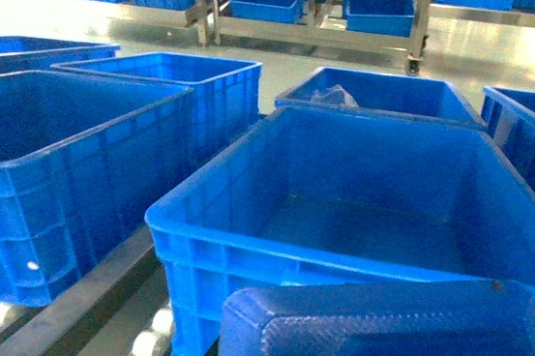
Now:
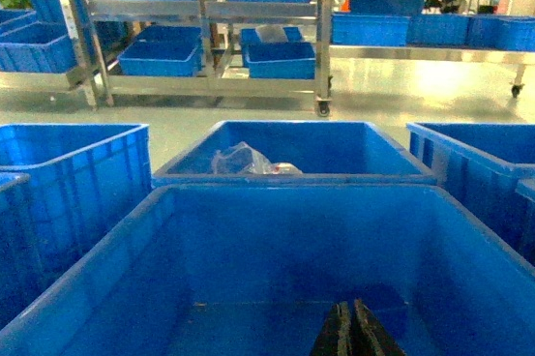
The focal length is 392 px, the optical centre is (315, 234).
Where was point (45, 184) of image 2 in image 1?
[199, 97]
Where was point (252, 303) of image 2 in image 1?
[330, 201]
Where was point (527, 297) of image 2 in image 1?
[512, 194]
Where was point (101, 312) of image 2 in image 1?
[251, 167]
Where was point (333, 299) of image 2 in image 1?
[389, 207]
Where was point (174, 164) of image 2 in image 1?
[288, 93]
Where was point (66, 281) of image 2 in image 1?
[241, 141]
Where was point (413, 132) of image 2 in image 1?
[487, 95]
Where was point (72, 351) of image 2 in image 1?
[240, 180]
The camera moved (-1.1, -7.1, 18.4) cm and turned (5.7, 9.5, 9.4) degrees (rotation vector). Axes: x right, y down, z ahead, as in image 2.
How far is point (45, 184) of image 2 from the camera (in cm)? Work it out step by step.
Match in image 1: (199, 97)
Lens distortion: small
Corrected for the turn = (199, 97) rotated by (-5.7, -9.5, -9.4) degrees = (109, 158)
Shift in x = 109 - 45 = 64 px
Pixels from centre = 109 - 315 = -206 px
Depth = (focal length · move right - pixels from centre · move ahead) / shift = (392 · (-1.1) - (-206) · 18.4) / 64 = (-431.2 - (-3790.4)) / 64 = 3359.2 / 64 = 52.5 cm
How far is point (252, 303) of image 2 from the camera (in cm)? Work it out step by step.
Match in image 1: (330, 201)
Lens distortion: small
Corrected for the turn = (330, 201) rotated by (-5.7, -9.5, -9.4) degrees = (263, 243)
Shift in y = 243 - 303 = -60 px
Pixels from centre = 243 - 234 = 9 px
Depth = (focal length · move down - pixels from centre · move ahead) / shift = (392 · (-7.1) - 9 · 18.4) / (-60) = (-2783.2 - 165.6) / (-60) = -2948.8 / (-60) = 49.1 cm
